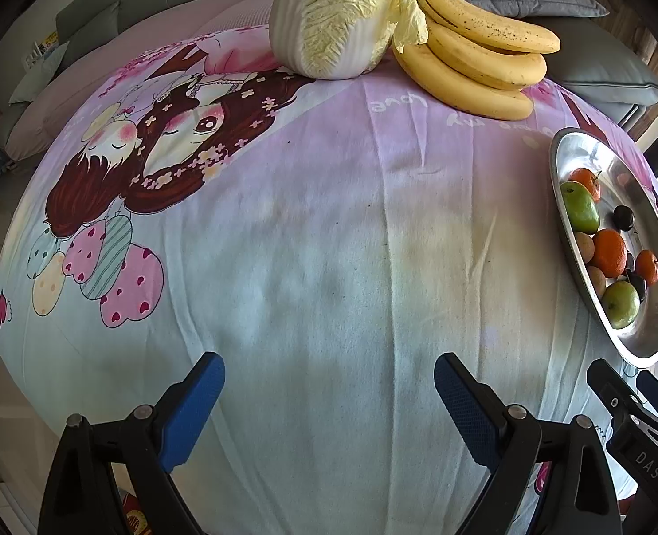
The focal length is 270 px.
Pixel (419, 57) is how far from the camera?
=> 17 cm
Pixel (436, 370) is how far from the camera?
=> 11 cm
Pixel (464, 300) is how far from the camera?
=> 14 cm
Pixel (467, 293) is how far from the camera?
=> 14 cm
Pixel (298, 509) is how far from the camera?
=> 10 cm
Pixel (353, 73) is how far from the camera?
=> 20 cm
